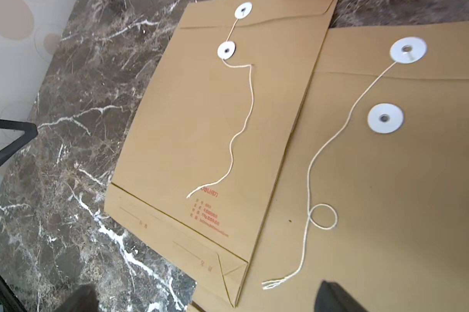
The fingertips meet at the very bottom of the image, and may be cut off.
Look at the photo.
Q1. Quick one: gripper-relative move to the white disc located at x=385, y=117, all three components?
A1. Right by 14.8cm / up by 1.4cm / forward by 14.6cm

